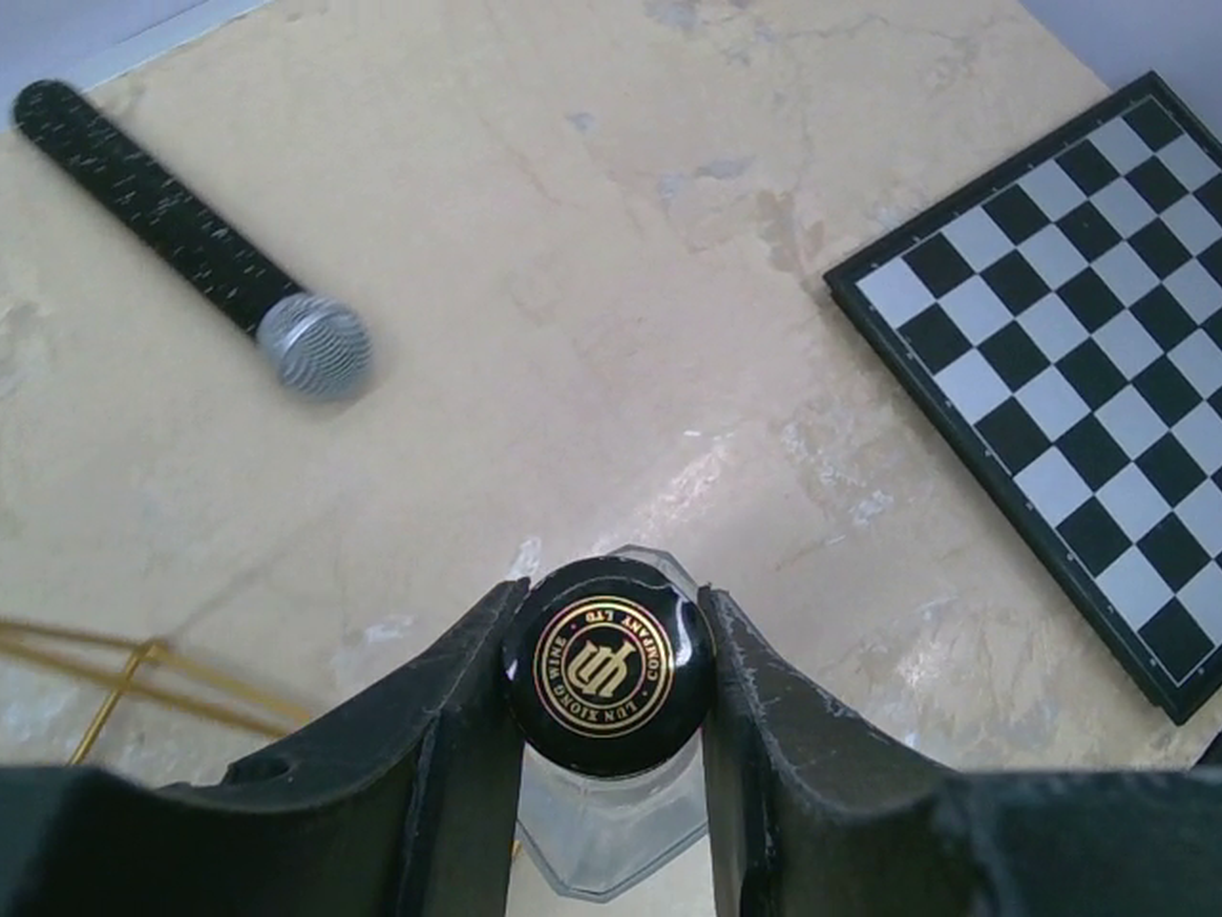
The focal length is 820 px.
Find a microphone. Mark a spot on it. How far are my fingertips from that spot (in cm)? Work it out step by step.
Where the fingertips would meet: pixel (613, 601), depth ≈ 14.8 cm
Microphone: pixel (310, 335), depth ≈ 39.4 cm
Forward = object depth - fingertip depth = 39.4 - 14.8 = 24.6 cm
Right of the fingertips ≈ -16.0 cm
Down from the fingertips ≈ -8.7 cm
Distance = √(forward² + right² + down²) = √(24.6² + (-16.0)² + (-8.7)²) = 30.6 cm
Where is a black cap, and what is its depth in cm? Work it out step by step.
Position in the image: (608, 640)
Edges: (608, 556), (608, 776)
Span in the image = 776 - 556 = 220 px
Actual span ≈ 3.0 cm
Depth = focal length × actual span / span in the image = 820 × 3.0 / 220 = 11.2 cm
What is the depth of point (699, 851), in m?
0.401
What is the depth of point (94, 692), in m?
0.379
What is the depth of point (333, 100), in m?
0.488
